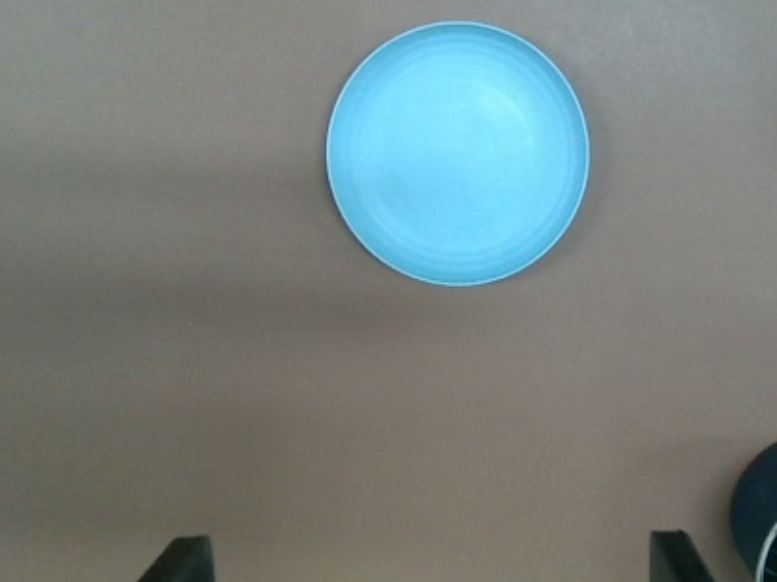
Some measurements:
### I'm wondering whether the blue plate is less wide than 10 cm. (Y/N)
N

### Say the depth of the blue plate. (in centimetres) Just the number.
57.3

